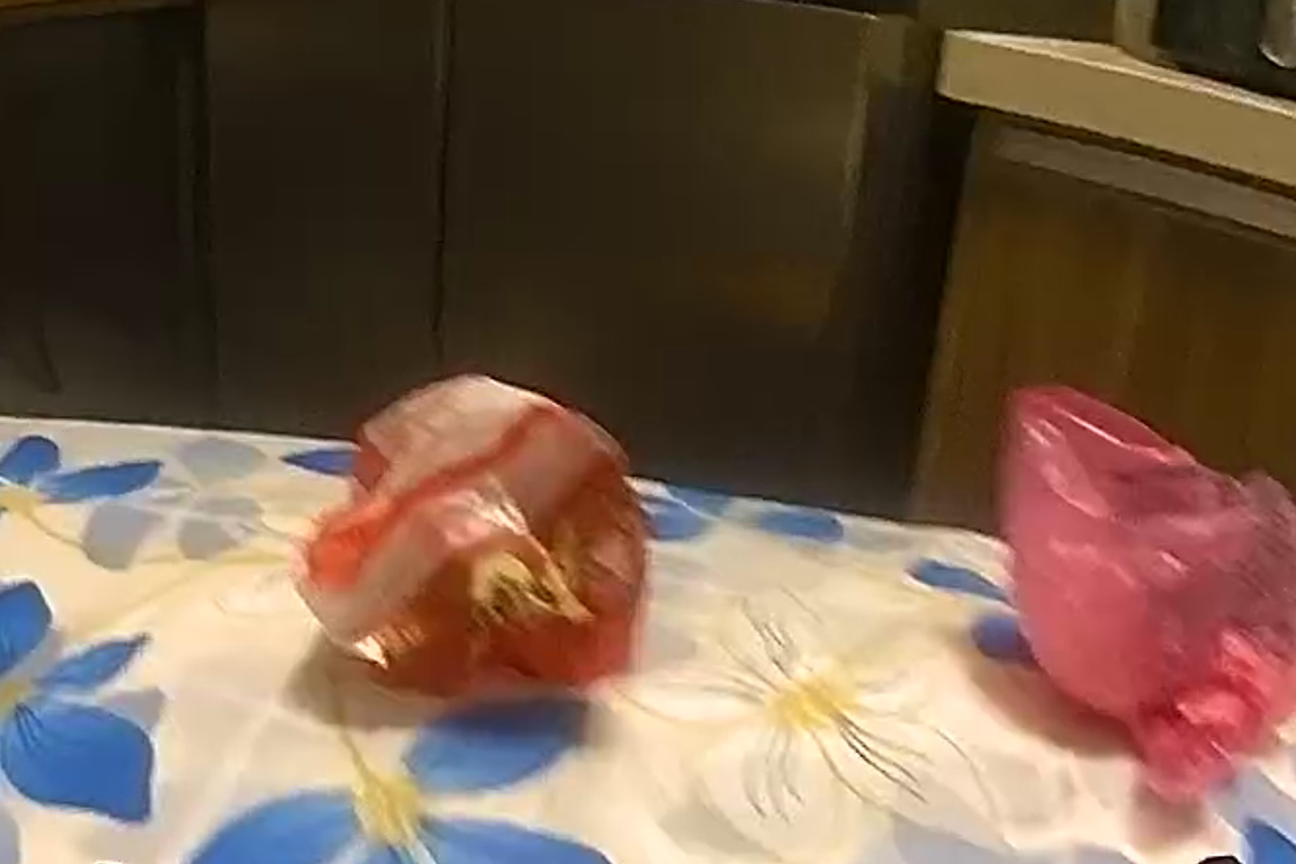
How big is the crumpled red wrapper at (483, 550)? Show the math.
True span ≈ 8.0 cm
Edge pixels: (432, 704), (536, 393)
Apparent span = √((536 − 432)² + (704 − 393)²) = 328 px
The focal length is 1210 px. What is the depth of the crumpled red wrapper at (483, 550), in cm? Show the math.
Depth = focal length × true span / apparent span = 1210 × 8.0 / 328 = 29.5 cm
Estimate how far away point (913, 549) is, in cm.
41.0
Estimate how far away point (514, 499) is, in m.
0.28
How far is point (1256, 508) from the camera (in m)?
0.30
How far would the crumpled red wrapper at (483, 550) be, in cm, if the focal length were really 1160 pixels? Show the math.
Depth = focal length × true span / apparent span = 1160 × 8.0 / 328 = 28.3 cm
